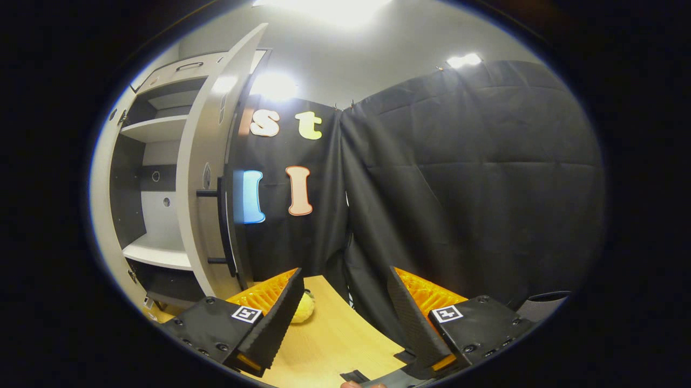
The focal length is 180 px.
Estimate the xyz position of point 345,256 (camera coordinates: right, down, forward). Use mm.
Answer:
(-5, 414, 1010)

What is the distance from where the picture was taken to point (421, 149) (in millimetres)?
671

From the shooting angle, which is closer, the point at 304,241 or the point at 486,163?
the point at 486,163

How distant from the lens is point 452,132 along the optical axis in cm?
54.9

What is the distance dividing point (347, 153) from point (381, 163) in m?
0.30

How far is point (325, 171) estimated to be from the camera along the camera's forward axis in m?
1.05

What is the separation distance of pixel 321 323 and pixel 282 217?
59.5cm

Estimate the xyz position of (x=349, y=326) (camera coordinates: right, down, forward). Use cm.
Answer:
(1.1, 55.1, 47.9)

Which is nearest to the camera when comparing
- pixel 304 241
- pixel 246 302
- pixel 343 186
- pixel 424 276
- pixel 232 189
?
pixel 246 302

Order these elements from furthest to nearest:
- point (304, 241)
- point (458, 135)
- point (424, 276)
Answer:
1. point (304, 241)
2. point (424, 276)
3. point (458, 135)

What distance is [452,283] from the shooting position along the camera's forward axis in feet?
1.70

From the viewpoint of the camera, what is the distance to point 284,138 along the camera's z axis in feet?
2.99

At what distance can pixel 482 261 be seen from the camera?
44.2cm

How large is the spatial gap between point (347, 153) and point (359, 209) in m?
0.42

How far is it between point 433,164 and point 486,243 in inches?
16.25

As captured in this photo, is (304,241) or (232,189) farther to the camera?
(304,241)

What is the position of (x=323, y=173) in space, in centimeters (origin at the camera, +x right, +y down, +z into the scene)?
(-14.1, -17.0, 104.3)

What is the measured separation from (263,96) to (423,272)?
147.4 cm

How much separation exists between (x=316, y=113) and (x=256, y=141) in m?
0.53

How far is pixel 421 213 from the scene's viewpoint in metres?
0.67

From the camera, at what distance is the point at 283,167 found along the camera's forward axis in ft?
2.85

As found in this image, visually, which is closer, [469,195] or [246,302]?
[246,302]

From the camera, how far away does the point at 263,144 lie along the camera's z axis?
2.709 ft
